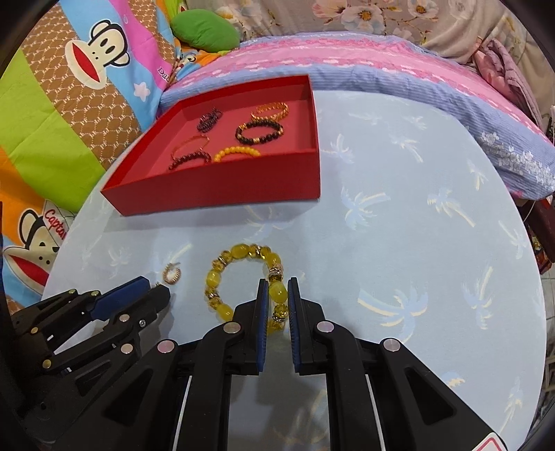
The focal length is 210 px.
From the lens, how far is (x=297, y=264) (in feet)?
0.50

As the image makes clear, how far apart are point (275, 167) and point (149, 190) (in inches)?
4.96

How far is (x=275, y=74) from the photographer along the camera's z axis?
14.17 inches

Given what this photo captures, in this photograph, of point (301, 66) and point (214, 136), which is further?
point (301, 66)

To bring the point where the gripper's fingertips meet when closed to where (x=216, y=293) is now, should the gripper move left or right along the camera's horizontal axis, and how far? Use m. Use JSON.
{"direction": "left", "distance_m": 0.046}

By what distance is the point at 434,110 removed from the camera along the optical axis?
0.853ft

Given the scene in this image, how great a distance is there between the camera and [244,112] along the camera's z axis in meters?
0.31

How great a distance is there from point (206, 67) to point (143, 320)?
0.77 m

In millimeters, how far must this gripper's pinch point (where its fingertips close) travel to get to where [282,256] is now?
35

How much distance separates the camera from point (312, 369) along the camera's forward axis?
0.07 meters

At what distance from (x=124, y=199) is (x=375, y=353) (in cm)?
25.7

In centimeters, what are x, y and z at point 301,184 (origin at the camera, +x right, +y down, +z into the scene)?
(1.8, -3.8, 16.4)

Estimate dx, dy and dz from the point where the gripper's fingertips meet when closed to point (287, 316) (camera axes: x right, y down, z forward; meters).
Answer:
(0.005, 0.018, 0.004)

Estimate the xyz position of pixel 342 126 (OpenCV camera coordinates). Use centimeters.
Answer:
(8.2, -13.7, 24.3)

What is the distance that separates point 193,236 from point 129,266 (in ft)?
0.27

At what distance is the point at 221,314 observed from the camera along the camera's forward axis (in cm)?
13.7

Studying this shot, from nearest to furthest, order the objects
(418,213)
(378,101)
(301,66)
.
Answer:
(418,213), (378,101), (301,66)

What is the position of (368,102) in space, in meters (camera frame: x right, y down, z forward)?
(0.147, -0.214, 0.283)

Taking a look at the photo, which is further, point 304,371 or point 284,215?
point 284,215

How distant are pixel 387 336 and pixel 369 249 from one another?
6.5 centimetres

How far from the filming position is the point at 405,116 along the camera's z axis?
24.8 centimetres

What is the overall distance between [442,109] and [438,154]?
233 millimetres

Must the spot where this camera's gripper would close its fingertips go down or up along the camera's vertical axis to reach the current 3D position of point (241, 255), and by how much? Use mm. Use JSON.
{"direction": "up", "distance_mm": 19}

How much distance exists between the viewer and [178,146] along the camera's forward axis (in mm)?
286

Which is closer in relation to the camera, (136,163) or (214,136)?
(136,163)

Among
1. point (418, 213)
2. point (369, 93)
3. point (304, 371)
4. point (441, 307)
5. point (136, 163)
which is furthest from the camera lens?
point (369, 93)

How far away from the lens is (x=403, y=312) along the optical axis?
0.389 feet
